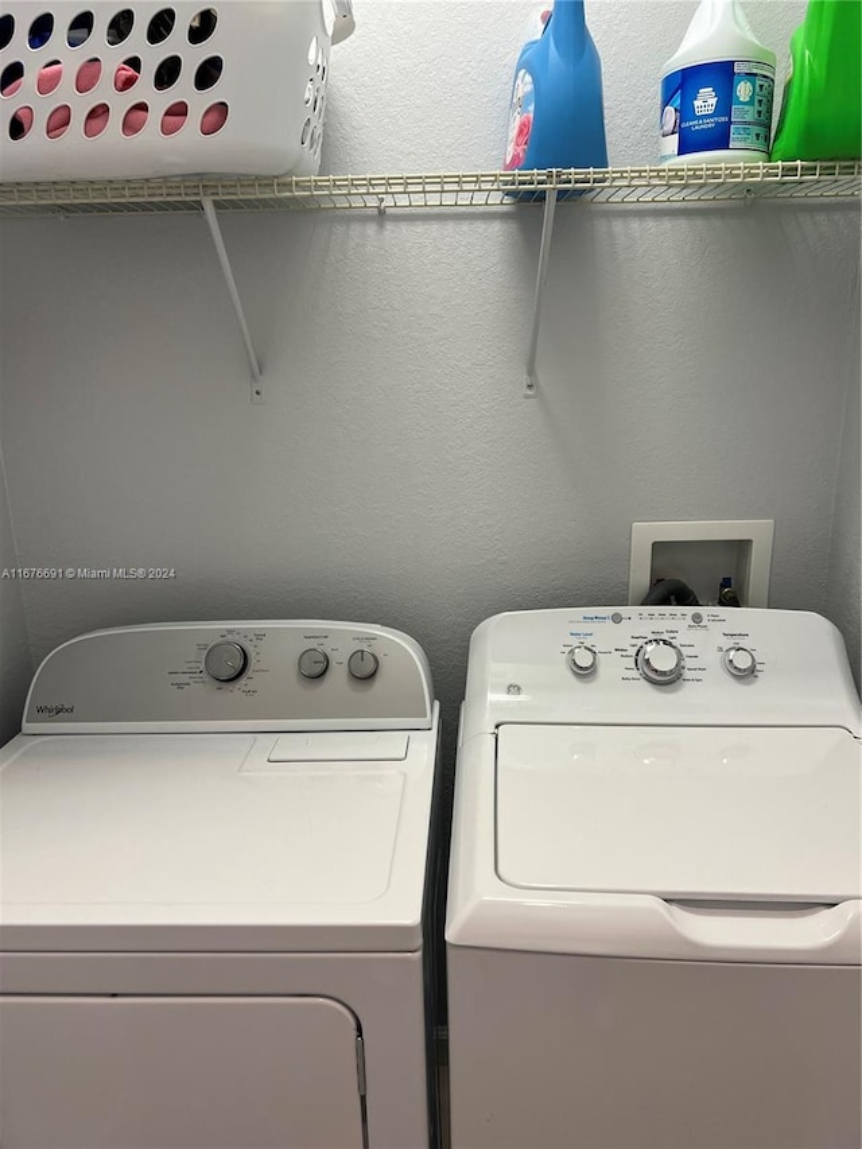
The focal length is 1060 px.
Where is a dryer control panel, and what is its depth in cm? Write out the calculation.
Pixel: (233, 680)
Endpoints: (31, 688), (427, 676)
Apparent size = sqrt((427 - 31)^2 + (688 - 676)^2) = 396 px
Physical size ≈ 63.4 cm
Distance from the camera = focal length * physical size / apparent size = 1060 * 63.4 / 396 = 169.7 cm
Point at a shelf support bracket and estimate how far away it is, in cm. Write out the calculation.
Pixel: (540, 292)
Endpoints: (527, 398), (551, 187)
Apparent size = sqrt((551 - 527)^2 + (398 - 187)^2) = 212 px
Physical size ≈ 34.9 cm
Distance from the camera = focal length * physical size / apparent size = 1060 * 34.9 / 212 = 174.5 cm
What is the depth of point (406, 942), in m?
1.252
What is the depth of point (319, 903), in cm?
127.5
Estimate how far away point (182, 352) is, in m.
1.763
